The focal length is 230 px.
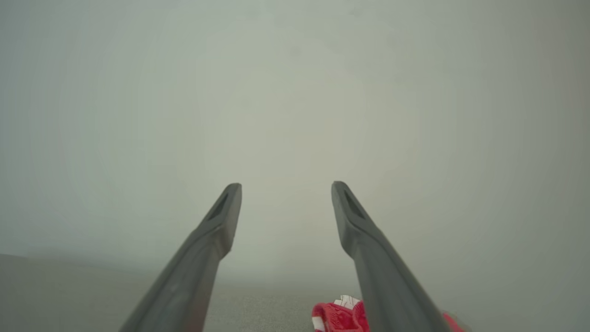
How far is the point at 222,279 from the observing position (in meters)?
0.591

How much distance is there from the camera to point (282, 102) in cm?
48.1

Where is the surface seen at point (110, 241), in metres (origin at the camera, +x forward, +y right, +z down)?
(0.601, -0.495, 0.156)

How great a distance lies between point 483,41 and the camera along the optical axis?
1.361 feet

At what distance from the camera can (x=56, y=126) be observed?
1.801ft

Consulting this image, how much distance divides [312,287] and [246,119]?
0.441 meters

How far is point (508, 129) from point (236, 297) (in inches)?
25.01

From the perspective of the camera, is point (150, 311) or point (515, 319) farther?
point (515, 319)

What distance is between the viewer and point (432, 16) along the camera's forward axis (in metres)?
0.416

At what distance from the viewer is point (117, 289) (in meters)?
0.400

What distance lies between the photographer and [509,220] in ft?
1.608

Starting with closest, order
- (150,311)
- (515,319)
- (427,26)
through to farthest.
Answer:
(150,311), (427,26), (515,319)

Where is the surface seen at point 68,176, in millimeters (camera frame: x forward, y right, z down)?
(573, -590, -20)

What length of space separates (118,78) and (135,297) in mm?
477

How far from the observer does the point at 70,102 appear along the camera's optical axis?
0.532 metres

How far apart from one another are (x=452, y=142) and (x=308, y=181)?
317 mm

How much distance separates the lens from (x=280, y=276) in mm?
575

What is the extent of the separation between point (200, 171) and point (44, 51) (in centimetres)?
48.3

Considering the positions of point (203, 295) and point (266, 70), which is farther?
point (266, 70)

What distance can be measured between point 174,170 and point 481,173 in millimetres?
698

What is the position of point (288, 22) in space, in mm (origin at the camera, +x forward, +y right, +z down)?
(444, -9, -324)

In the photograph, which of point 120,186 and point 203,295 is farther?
point 120,186

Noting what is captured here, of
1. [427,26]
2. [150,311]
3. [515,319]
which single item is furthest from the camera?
[515,319]
